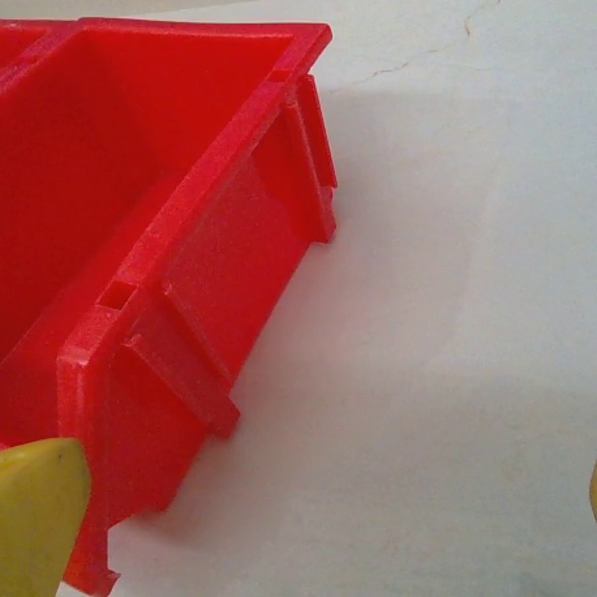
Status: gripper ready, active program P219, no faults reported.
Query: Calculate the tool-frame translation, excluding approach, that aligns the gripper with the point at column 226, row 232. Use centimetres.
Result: left by 3.5 cm, up by 1.6 cm
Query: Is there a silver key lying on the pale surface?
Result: No, there is no silver key in view.
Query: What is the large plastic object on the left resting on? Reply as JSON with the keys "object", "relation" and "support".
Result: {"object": "red plastic bin", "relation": "on", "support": "pale surface"}
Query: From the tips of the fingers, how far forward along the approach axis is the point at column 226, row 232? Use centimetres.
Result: 7.7 cm
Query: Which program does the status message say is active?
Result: Program P219
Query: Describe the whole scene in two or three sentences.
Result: A red plastic bin with ribbed sides stands on a pale, off-white surface, partly cut off by the left edge of the photo. Yellow gripper tips show at the lower left and at the right edge. The surface to the right of the bin is mostly bare, with a thin crack or line near the top.
